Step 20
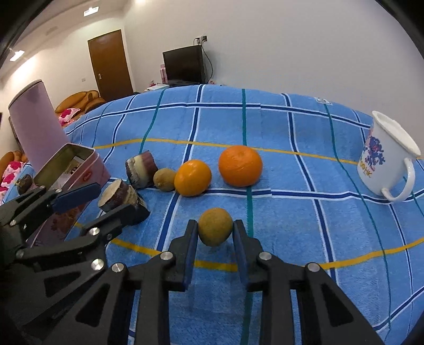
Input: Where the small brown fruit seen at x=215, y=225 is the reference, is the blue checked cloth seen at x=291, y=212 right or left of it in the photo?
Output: right
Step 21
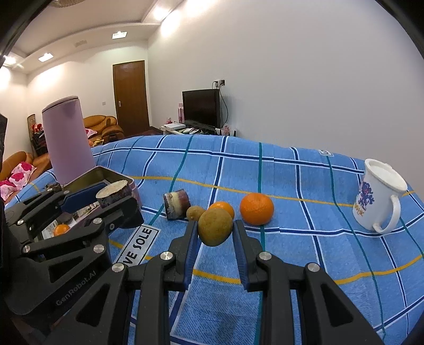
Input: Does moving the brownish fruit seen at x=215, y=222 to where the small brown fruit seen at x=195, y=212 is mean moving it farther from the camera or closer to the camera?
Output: farther
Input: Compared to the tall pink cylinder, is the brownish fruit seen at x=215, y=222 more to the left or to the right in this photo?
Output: right
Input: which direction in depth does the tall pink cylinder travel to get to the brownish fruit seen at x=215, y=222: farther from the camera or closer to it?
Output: closer
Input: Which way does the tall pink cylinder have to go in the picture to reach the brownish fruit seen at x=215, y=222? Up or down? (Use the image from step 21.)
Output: down
